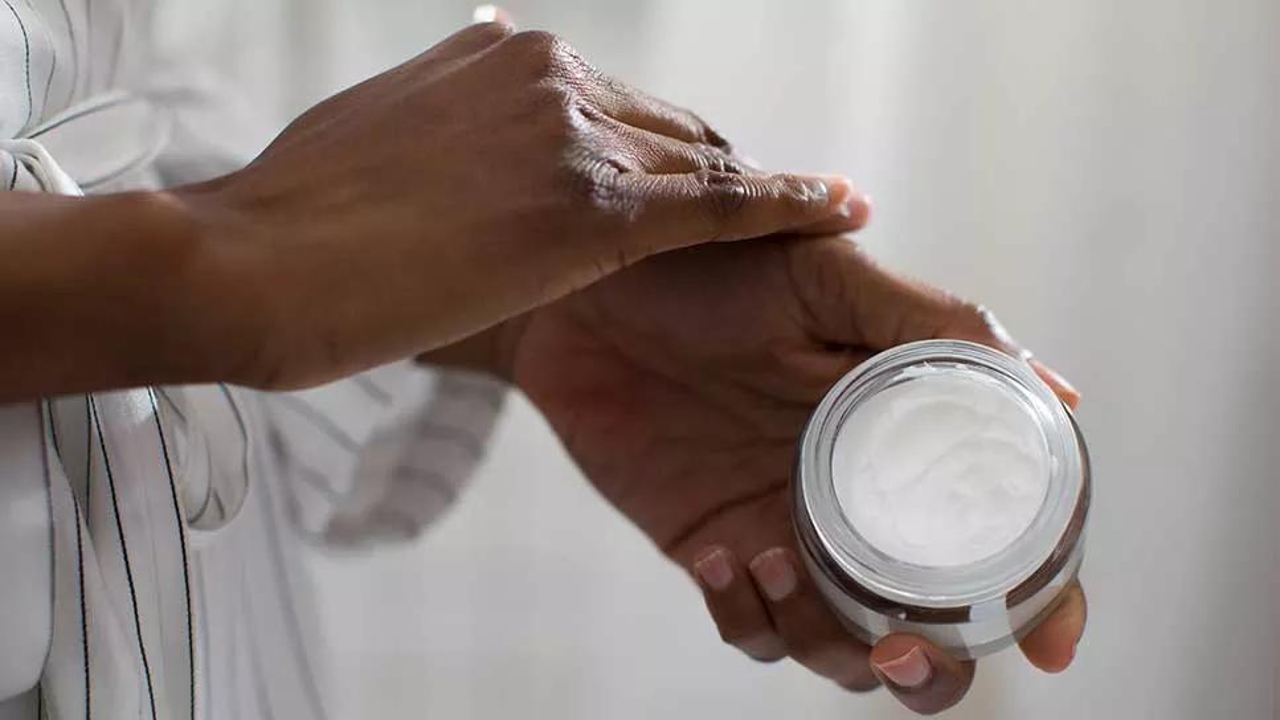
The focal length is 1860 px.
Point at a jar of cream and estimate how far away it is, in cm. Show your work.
Pixel: (943, 496)
Endpoints: (919, 343), (966, 658)
Span in the image = sqrt((966 - 919)^2 + (658 - 343)^2) = 318 px
True span: about 7.2 cm
Depth = focal length * true span / span in the image = 1860 * 7.2 / 318 = 42.1 cm
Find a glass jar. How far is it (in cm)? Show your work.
Pixel: (948, 589)
Endpoints: (916, 343), (966, 658)
Span in the image = sqrt((966 - 916)^2 + (658 - 343)^2) = 319 px
True span: about 7.2 cm
Depth = focal length * true span / span in the image = 1860 * 7.2 / 319 = 42.0 cm
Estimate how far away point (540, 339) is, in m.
0.543
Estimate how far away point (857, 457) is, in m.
0.429
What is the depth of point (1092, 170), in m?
0.559
